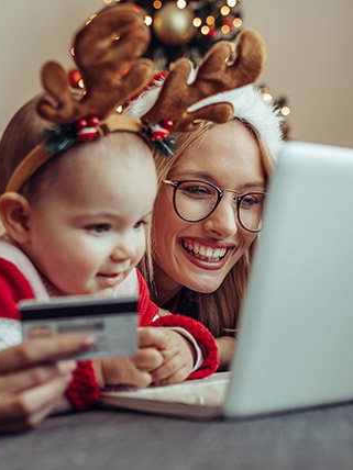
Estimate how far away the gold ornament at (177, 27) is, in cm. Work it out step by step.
Endpoints: (152, 28), (195, 28)
Real size ≈ 15.3 cm
Size in the image = 195 − 152 = 43 px
Focal length ≈ 610 px
Distance from the camera = focal length × real size / size in the image = 610 × 15.3 / 43 = 217.0 cm
